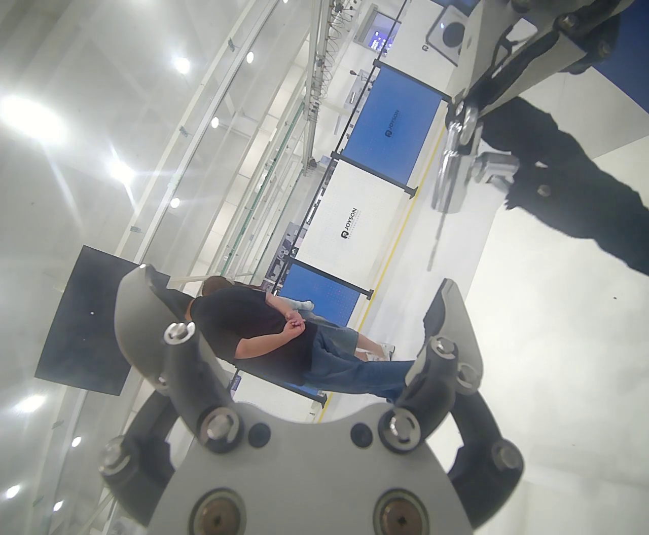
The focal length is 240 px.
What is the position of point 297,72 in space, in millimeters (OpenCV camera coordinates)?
(-451, -5035, 6056)

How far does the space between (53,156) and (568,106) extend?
16.873 feet

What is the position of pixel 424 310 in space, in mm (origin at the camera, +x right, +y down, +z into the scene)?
(829, 322, 1831)

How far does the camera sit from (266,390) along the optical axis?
2985 mm

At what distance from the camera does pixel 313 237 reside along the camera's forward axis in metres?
3.057

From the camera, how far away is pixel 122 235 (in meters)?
4.068

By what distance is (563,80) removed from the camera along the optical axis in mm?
1246

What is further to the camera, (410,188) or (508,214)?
(410,188)

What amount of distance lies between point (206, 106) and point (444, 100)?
3.985m

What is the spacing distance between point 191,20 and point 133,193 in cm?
297.9

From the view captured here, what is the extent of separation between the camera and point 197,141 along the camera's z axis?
4232 mm

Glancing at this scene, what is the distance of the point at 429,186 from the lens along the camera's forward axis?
2775 millimetres

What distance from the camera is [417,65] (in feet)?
10.223

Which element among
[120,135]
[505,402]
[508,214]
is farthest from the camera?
[120,135]

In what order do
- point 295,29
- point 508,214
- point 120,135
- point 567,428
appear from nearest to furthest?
point 567,428, point 508,214, point 120,135, point 295,29

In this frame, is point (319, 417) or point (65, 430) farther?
point (65, 430)

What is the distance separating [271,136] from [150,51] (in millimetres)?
2844

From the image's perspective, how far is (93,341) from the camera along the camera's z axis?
2.948m

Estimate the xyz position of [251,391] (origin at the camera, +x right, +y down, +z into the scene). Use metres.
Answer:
(-0.788, 1.538, 2.974)

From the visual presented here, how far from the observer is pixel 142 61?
3300mm

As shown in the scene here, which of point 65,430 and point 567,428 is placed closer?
point 567,428

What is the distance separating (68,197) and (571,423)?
4977 mm

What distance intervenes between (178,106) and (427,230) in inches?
179.99
